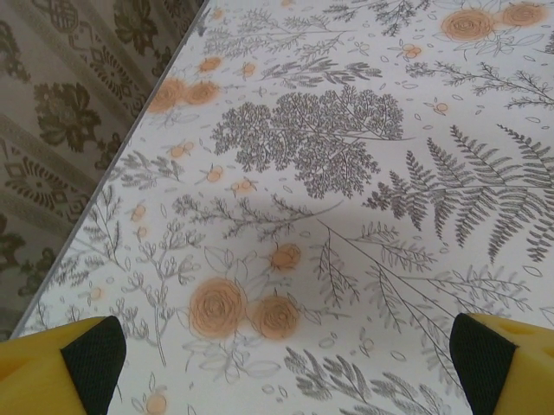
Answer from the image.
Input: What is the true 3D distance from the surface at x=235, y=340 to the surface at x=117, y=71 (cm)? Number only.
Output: 32.0
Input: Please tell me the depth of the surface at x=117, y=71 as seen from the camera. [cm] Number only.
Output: 36.7
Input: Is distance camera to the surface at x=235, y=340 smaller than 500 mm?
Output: yep
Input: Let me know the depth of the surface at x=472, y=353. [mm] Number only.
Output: 84
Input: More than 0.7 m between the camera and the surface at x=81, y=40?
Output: nope
